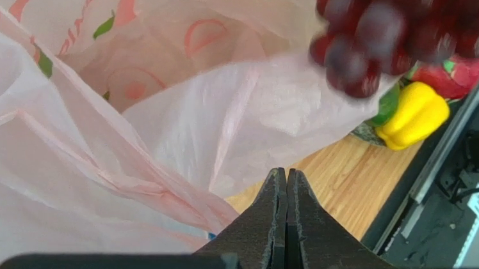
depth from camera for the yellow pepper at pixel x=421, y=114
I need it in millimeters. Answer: It's 506 mm away.
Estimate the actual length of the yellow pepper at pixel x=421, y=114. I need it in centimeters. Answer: Around 8.8 cm long.
